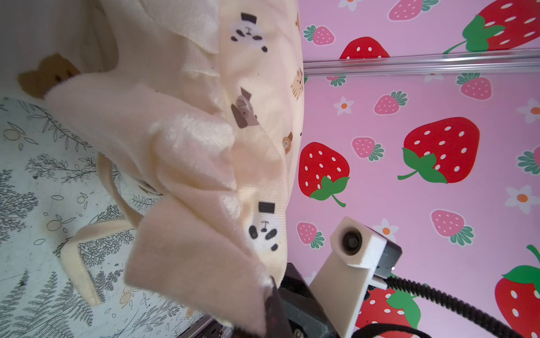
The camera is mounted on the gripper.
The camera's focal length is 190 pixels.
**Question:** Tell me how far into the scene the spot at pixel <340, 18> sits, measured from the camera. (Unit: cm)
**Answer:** 50.7

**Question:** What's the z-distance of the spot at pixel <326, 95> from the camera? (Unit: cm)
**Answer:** 66.1

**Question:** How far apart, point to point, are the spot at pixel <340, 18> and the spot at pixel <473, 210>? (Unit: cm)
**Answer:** 58.2

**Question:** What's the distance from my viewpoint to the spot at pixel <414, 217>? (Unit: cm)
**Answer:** 52.1

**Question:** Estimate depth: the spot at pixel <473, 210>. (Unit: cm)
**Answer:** 48.2

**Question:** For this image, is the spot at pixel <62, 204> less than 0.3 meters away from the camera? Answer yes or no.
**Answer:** Yes.

